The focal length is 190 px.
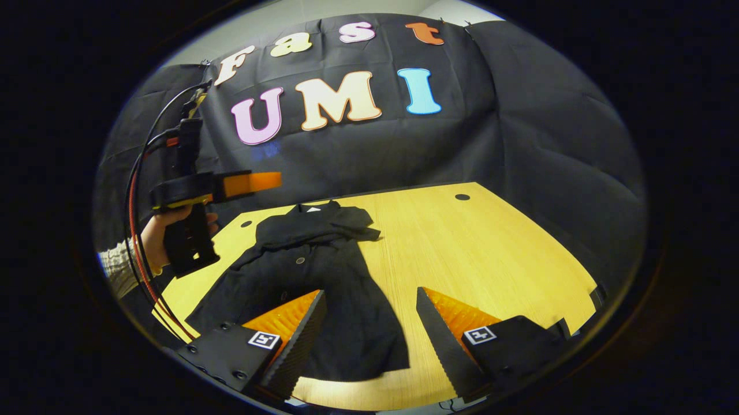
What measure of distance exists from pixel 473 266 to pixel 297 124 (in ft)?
2.800

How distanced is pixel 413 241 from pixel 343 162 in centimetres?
55.3

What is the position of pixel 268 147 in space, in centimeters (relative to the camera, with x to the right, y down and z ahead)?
(-44.3, -41.1, 73.1)

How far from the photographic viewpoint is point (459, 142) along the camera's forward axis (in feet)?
2.413

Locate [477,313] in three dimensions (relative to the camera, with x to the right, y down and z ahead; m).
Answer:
(0.071, 0.063, 0.092)

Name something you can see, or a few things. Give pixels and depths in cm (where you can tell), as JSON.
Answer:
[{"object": "sleeve", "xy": [346, 222], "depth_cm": 44.9}, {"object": "white label", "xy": [314, 210]}, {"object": "yellow wooden table", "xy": [473, 247], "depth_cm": 34.0}, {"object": "black buttoned garment", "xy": [323, 276], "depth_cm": 33.9}]

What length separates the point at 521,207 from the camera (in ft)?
2.431

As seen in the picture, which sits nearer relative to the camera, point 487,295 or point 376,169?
point 487,295

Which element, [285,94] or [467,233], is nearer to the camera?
[467,233]

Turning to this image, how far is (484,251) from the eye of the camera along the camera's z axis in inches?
12.65

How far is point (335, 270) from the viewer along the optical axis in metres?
0.348

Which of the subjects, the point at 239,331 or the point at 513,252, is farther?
the point at 513,252

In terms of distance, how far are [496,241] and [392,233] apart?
0.242 m

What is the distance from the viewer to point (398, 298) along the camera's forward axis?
0.275 m

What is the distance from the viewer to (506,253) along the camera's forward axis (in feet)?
0.969

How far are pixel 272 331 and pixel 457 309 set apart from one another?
11.3 centimetres

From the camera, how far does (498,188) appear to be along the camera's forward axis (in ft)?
2.788

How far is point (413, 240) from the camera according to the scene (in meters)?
0.406
